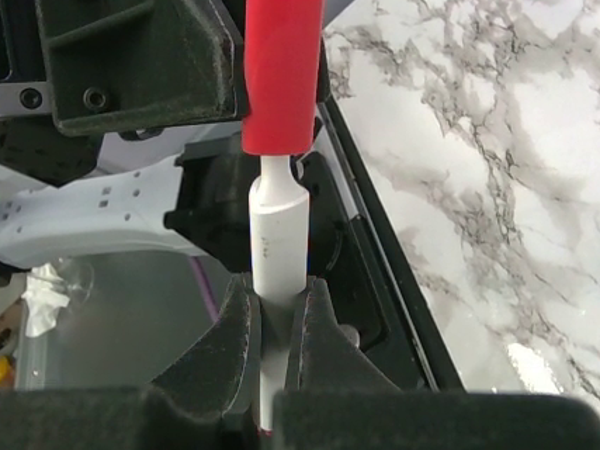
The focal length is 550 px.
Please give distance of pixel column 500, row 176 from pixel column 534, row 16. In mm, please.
134
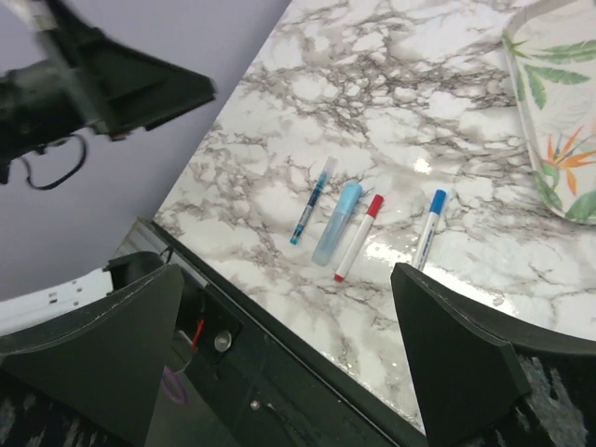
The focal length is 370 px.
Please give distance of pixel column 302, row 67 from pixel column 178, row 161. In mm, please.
322
